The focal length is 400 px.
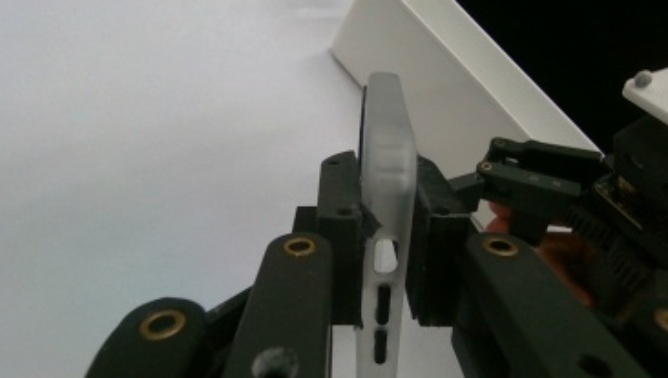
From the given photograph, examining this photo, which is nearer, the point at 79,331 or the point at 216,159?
the point at 79,331

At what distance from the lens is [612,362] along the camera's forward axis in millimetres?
48

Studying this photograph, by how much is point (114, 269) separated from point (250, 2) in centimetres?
29.3

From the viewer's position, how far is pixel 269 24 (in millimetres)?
380

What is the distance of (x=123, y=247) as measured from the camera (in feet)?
0.686

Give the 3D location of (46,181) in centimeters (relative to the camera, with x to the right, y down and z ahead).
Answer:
(-15.3, -0.4, 20.7)

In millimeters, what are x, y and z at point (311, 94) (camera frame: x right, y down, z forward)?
(-21, -86, 355)

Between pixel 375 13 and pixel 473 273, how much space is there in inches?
12.91

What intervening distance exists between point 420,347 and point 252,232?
0.136 metres

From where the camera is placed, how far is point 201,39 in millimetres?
325

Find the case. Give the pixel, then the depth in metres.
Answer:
(389, 170), 0.084 metres

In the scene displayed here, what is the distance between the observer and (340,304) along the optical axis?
84 mm

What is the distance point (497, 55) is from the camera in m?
0.386

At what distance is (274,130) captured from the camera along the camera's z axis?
0.308 meters

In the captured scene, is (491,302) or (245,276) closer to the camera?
(491,302)

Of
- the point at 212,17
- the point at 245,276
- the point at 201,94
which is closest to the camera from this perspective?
the point at 245,276

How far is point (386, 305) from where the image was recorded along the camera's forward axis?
0.093m

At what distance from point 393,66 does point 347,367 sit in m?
0.256
